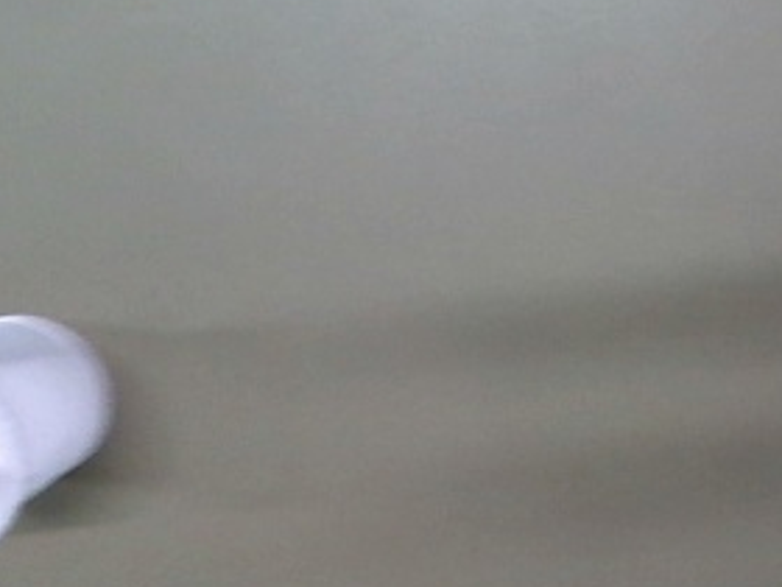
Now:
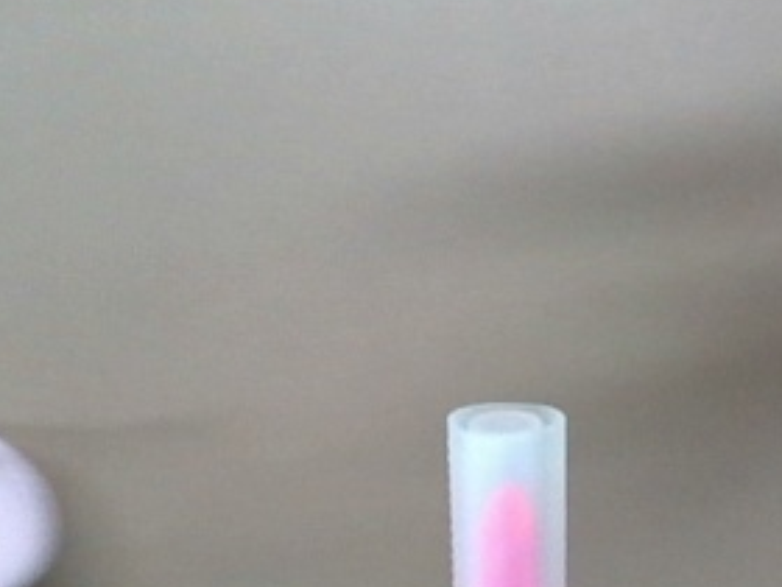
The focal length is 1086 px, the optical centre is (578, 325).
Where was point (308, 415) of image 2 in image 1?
[343, 332]
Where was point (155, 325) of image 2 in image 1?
[225, 247]
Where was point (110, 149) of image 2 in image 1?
[210, 99]
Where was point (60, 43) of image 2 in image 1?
[182, 11]
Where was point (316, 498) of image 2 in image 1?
[340, 405]
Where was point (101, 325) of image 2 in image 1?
[180, 244]
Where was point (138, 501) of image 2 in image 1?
[187, 398]
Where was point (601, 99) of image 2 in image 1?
[606, 95]
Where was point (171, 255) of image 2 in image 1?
[248, 190]
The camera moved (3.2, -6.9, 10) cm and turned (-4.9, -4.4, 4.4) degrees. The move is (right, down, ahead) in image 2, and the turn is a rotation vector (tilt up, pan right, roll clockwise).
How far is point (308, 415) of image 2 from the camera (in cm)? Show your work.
Same point in image 1: (343, 332)
Lens distortion: small
Corrected for the turn = (343, 332) rotated by (4.9, 4.4, -4.4) degrees = (426, 254)
Parallax in y = 254 − 415 = -161 px
Pixels from centre = 254 − 325 = -71 px
Depth = (focal length × move down − pixels from centre × move ahead) ÷ parallax = (1086 × (-6.9) − (-71) × 10) ÷ (-161) = (-7493.4 − (-710)) ÷ (-161) = -6783.4 ÷ (-161) = 42.1 cm
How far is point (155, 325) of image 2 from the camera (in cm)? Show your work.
Same point in image 1: (225, 247)
Lens distortion: small
Corrected for the turn = (225, 247) rotated by (4.9, 4.4, -4.4) degrees = (304, 180)
Parallax in x = 304 − 155 = 149 px
Pixels from centre = 304 − 578 = -274 px
Depth = (focal length × move right − pixels from centre × move ahead) ÷ parallax = (1086 × 3.2 − (-274) × 10) ÷ 149 = (3475.2 − (-2740)) ÷ 149 = 6215.2 ÷ 149 = 41.7 cm
